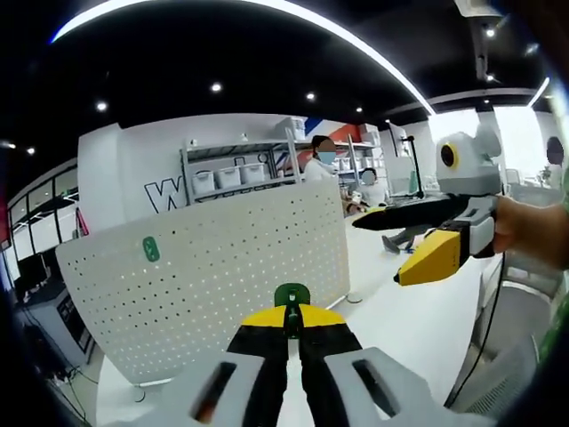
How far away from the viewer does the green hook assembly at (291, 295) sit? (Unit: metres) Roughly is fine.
0.12 metres
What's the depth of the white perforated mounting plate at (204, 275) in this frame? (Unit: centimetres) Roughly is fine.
32 centimetres
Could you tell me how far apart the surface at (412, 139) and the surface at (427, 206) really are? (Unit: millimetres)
2001 millimetres
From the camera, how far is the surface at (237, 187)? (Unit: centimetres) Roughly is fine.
223 centimetres
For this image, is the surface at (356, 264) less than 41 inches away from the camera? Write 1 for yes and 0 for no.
1
